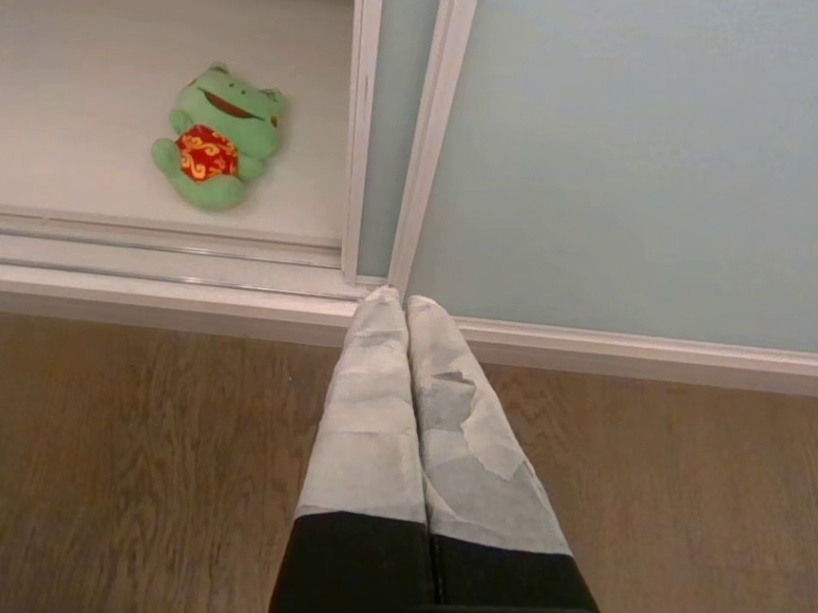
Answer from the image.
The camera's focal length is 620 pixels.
Find the distance between the frog at pixel <224, 120> and the camera.
Options: 47.6 cm | 70.7 cm | 105.2 cm
-> 70.7 cm
The frog at pixel <224, 120> — how wide is it in reality?
Options: 22.3 cm | 39.7 cm | 70.7 cm | 12.5 cm
-> 12.5 cm
